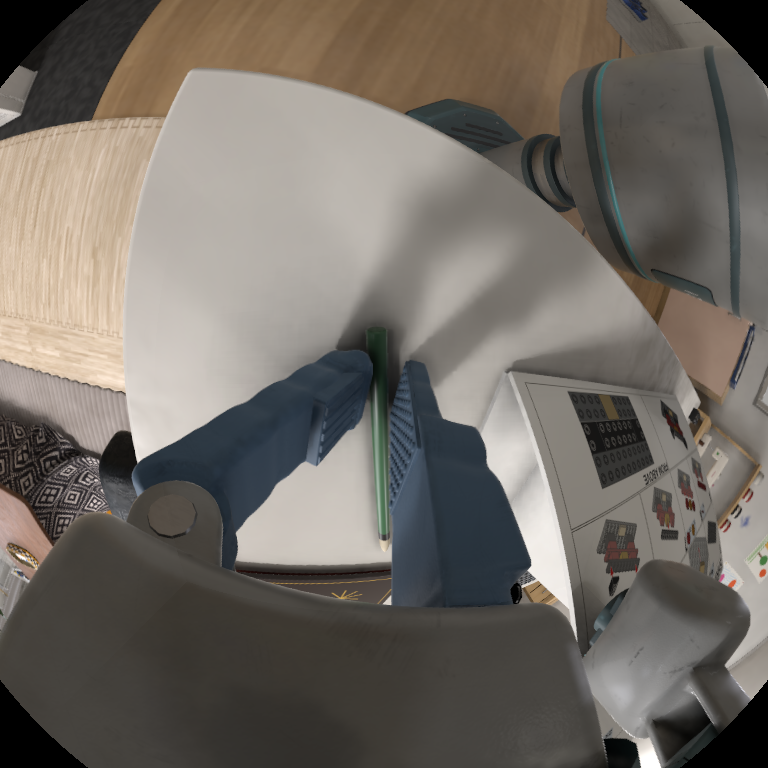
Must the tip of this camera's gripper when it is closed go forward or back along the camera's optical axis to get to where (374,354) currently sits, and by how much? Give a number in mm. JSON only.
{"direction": "back", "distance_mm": 20}

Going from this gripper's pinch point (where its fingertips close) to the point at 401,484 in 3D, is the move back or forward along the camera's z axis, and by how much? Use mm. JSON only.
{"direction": "back", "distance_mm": 60}

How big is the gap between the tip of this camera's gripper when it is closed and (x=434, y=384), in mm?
22

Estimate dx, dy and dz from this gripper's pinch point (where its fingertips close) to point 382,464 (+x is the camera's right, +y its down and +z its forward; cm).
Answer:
(-0.7, 4.3, 1.3)

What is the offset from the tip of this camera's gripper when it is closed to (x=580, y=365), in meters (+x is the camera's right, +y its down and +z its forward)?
(0.140, -0.016, 0.039)

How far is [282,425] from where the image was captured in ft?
0.255

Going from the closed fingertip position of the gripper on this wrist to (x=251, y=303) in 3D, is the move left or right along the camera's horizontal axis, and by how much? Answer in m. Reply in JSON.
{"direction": "left", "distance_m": 0.060}

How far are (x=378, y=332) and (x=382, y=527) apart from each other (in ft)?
0.468

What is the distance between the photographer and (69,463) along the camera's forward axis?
67.3 centimetres

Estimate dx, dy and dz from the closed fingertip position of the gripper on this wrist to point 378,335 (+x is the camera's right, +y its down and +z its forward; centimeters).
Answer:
(-0.8, -2.2, -2.4)

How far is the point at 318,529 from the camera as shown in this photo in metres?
0.187

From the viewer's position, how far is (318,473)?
0.527 ft

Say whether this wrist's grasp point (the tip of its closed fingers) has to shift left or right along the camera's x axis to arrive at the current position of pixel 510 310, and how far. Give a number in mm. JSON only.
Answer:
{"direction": "right", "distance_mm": 62}

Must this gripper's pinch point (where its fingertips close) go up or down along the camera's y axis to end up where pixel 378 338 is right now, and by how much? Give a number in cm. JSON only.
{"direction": "up", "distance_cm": 2.1}

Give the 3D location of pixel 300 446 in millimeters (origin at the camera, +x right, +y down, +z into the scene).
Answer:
(-28, 21, 92)

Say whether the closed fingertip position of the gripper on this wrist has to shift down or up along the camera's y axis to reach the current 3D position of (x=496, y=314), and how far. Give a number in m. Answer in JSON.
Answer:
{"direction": "up", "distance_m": 0.038}

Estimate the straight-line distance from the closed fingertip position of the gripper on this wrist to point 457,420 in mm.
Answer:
50

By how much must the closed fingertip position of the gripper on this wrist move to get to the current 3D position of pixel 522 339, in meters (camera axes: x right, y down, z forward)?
(0.074, -0.028, 0.011)
